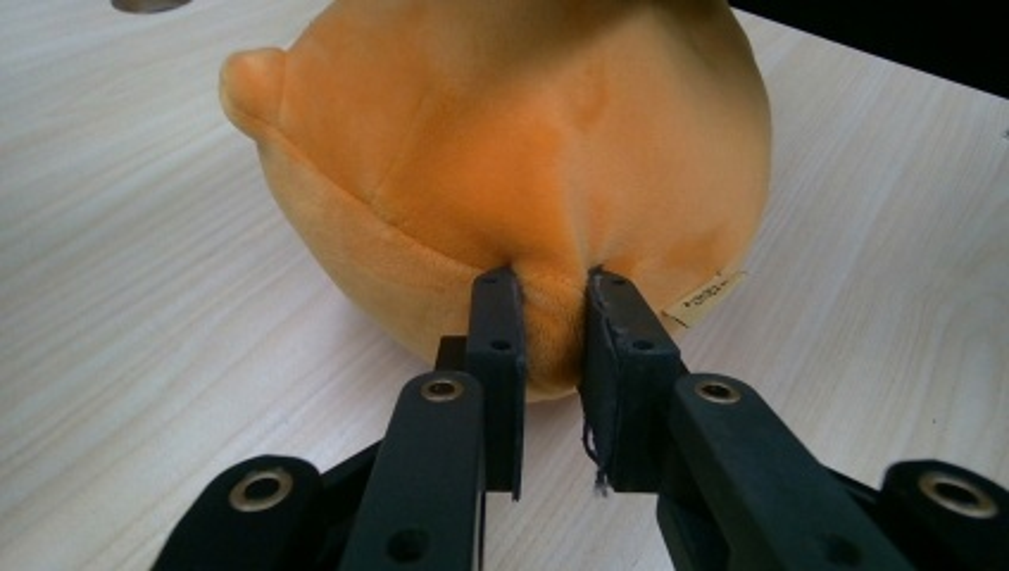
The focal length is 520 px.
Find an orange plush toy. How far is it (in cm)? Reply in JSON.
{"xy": [531, 136], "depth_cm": 9.0}
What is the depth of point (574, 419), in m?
0.159
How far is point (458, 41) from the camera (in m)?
0.093
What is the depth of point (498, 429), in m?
0.075
